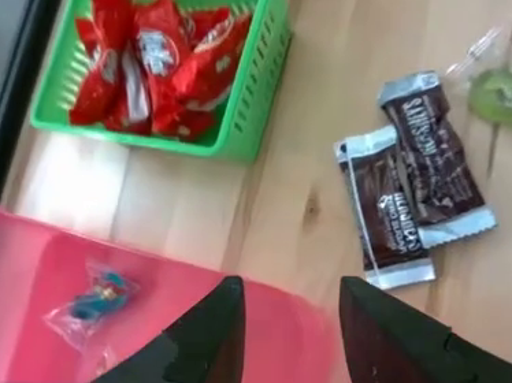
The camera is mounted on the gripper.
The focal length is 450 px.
How would the gripper need to translate, in its own coordinates, for its tips to touch the green basket located at (159, 56), in meters? Format: JSON Positive means left and down and forward.
=> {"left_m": 0.066, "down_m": -0.055, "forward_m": 0.183}
